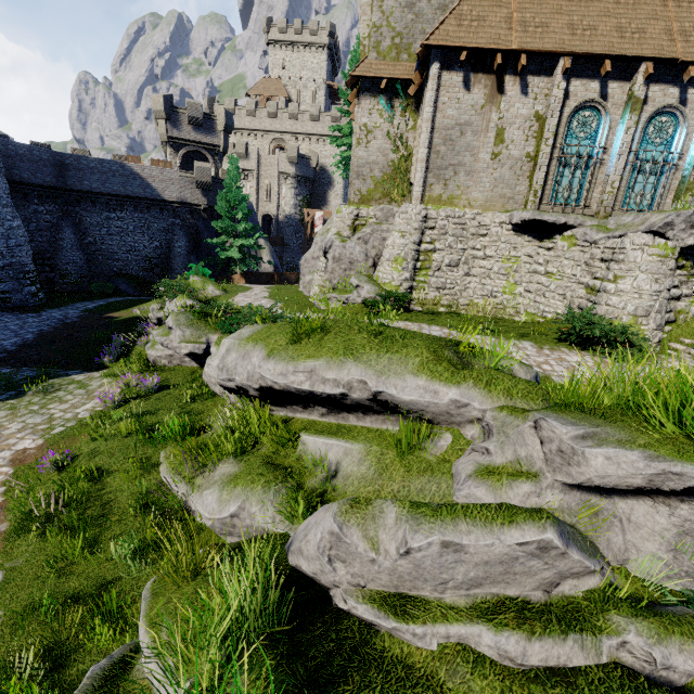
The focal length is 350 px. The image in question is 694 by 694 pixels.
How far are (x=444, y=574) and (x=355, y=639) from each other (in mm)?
1069

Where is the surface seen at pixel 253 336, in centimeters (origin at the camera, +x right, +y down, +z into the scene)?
(-222, -24, 820)

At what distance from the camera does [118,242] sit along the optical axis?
3031 cm

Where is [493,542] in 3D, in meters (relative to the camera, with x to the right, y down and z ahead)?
(1.17, 1.56, 2.77)

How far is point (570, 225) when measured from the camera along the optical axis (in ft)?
42.4

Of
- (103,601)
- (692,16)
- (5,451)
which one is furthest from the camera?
(692,16)

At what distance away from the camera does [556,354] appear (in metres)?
10.0

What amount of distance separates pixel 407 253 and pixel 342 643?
1384cm

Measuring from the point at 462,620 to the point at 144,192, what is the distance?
118 feet

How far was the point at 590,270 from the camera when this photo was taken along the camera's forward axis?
12203mm

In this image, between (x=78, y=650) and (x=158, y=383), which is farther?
(x=158, y=383)

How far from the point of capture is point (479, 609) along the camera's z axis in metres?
2.93

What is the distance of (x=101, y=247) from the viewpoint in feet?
98.1

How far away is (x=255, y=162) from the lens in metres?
46.9

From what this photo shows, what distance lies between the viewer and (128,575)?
5637 millimetres

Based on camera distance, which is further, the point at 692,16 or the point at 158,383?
the point at 692,16

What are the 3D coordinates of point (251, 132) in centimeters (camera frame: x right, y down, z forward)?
(-1381, -3082, 4994)

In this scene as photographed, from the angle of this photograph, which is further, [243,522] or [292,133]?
[292,133]

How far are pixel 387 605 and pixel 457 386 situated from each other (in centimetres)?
288

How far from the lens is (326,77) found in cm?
5800

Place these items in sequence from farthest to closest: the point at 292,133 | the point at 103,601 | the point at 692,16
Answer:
the point at 292,133
the point at 692,16
the point at 103,601

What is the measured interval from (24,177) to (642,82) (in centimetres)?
3635

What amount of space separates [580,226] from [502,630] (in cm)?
1413
